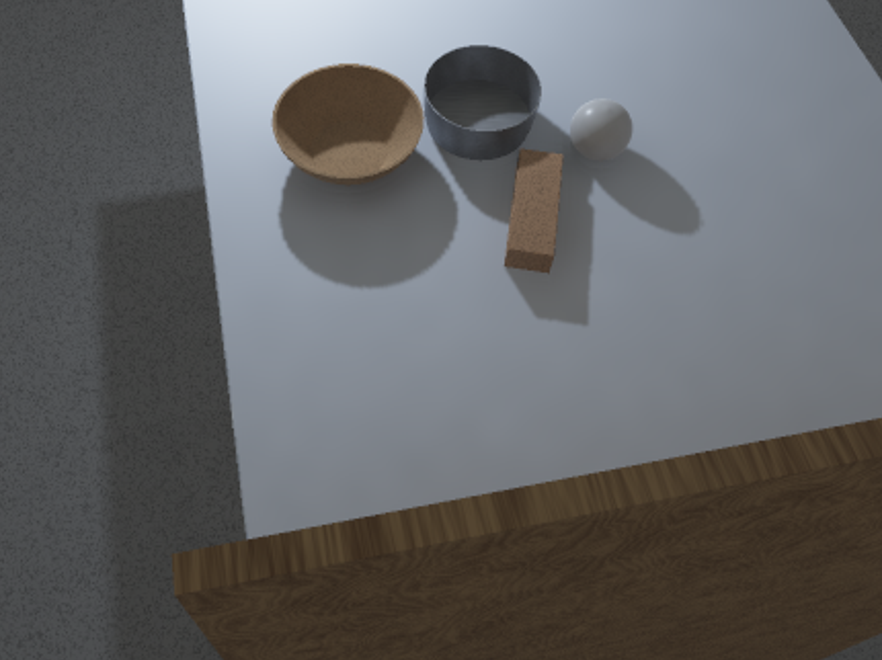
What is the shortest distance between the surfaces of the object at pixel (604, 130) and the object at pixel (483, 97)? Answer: 3.9 cm
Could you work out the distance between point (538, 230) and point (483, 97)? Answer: 21.3 cm
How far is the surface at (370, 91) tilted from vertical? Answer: 33 deg
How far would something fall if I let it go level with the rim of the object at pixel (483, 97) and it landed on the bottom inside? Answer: 5.0 cm
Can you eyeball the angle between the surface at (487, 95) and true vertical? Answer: 90 deg
